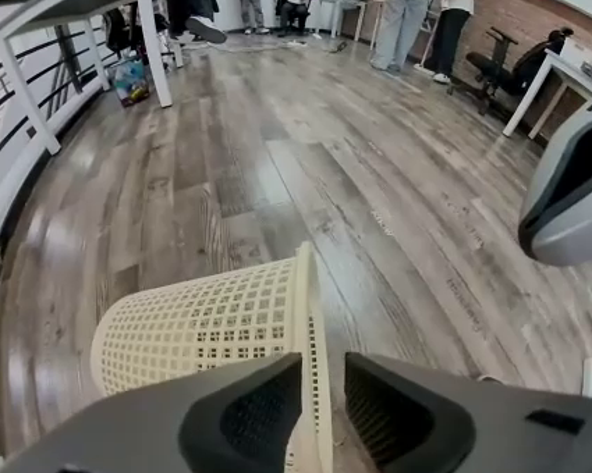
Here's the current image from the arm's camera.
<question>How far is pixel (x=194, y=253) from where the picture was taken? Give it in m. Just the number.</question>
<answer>0.445</answer>
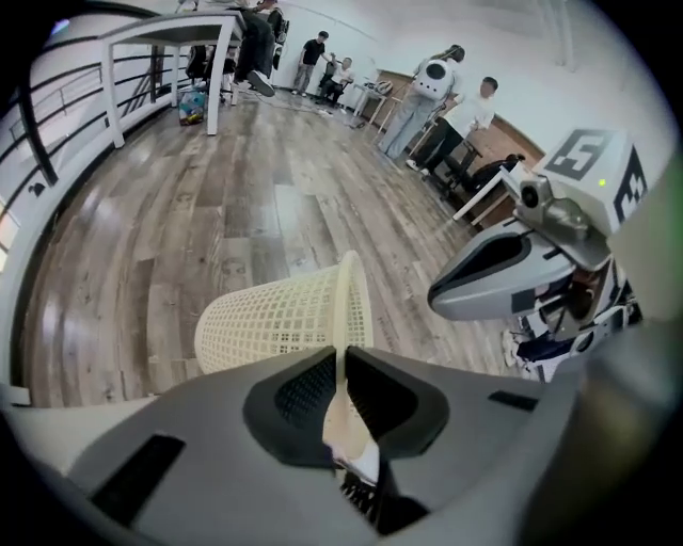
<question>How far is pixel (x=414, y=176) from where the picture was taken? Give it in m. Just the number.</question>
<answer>1.727</answer>
